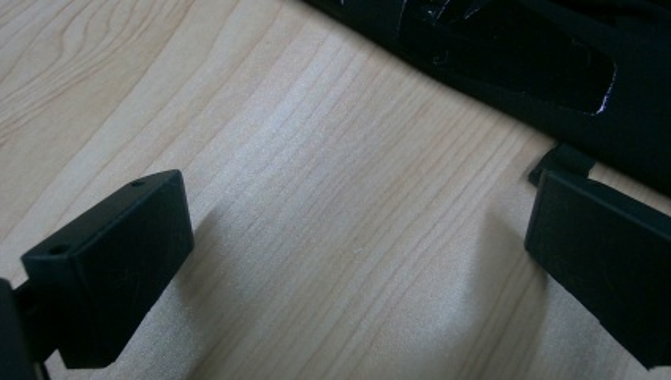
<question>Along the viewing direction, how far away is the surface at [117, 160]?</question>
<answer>10.5 centimetres.</answer>
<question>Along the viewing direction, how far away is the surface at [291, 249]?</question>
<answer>9.5 centimetres.</answer>
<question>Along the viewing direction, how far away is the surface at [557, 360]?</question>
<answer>8.5 centimetres.</answer>
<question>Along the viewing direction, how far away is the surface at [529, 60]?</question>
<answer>10.8 centimetres.</answer>
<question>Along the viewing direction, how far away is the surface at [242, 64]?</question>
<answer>12.0 centimetres.</answer>
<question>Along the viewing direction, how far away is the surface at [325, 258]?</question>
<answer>9.4 centimetres.</answer>
